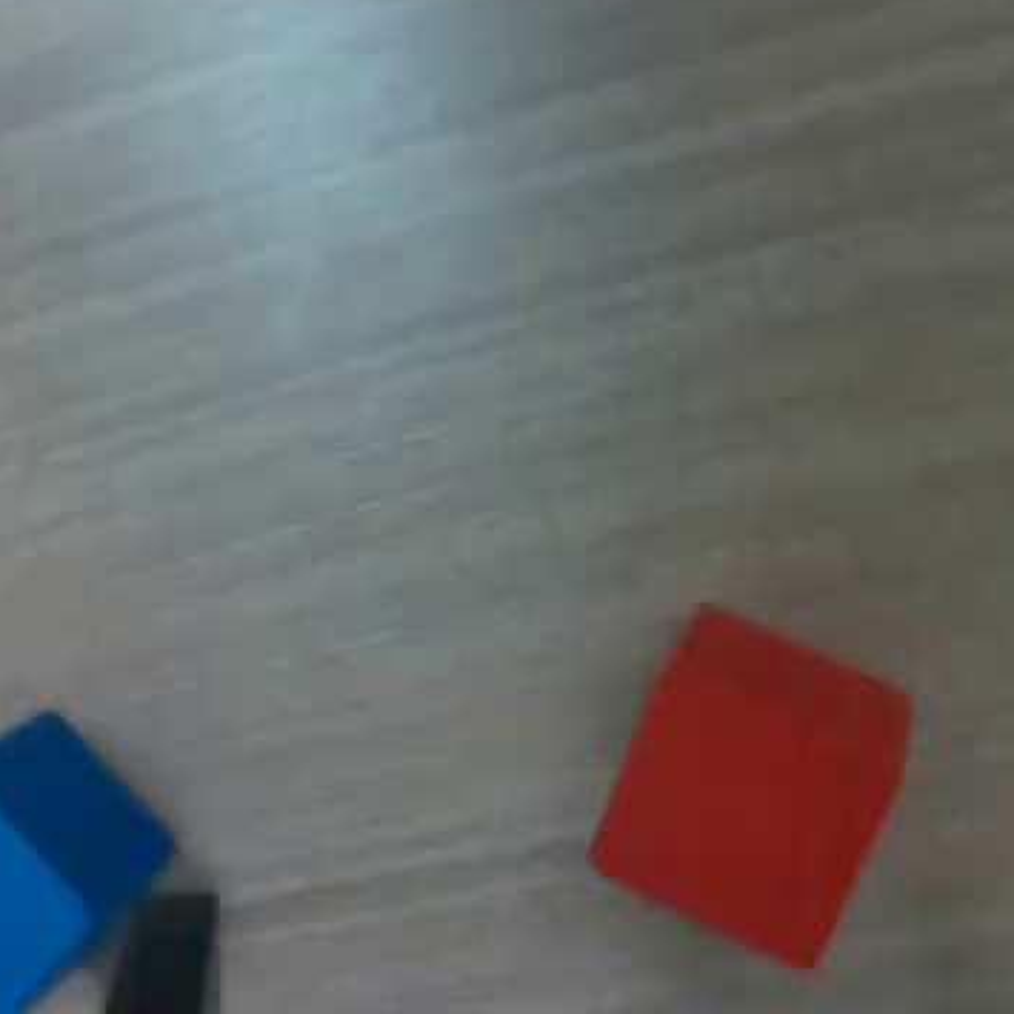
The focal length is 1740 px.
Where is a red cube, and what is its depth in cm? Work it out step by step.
Location: (761, 778)
Edge pixels: (694, 919), (815, 653)
Size in the image = √((815 − 694)² + (919 − 653)²) = 292 px
Actual size ≈ 3.3 cm
Distance = focal length × actual size / size in the image = 1740 × 3.3 / 292 = 19.7 cm
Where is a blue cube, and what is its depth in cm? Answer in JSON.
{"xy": [29, 855], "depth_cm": 20.9}
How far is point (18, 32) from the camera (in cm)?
22.8
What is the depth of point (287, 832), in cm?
22.6
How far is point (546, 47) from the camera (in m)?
0.206
